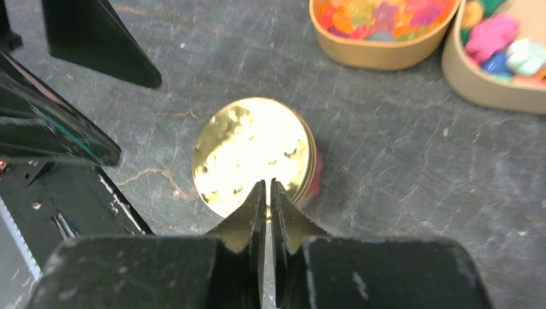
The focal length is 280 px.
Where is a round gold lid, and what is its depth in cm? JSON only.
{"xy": [253, 141], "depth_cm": 17.9}
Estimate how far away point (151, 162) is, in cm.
28.3
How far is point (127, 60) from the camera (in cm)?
20.1
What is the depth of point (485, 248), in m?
0.183
